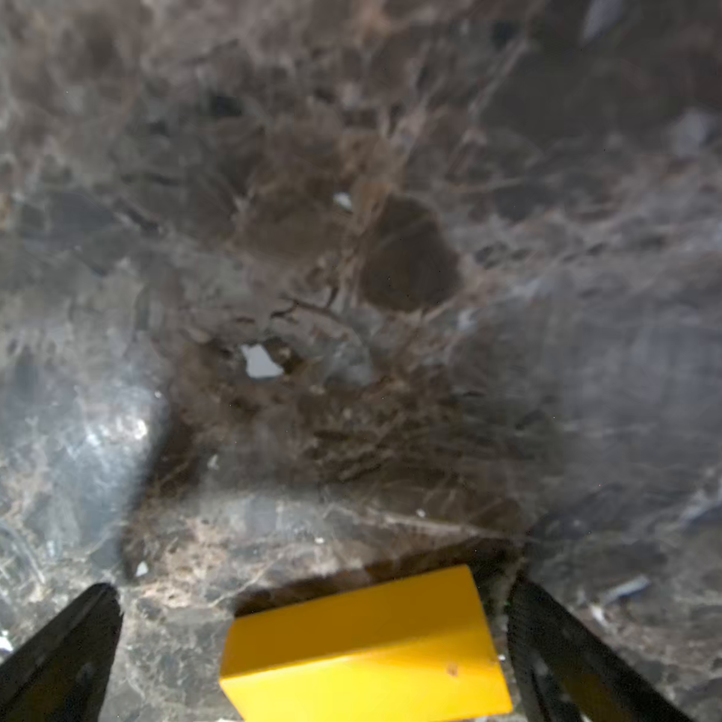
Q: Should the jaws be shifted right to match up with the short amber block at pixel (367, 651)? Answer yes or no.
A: yes
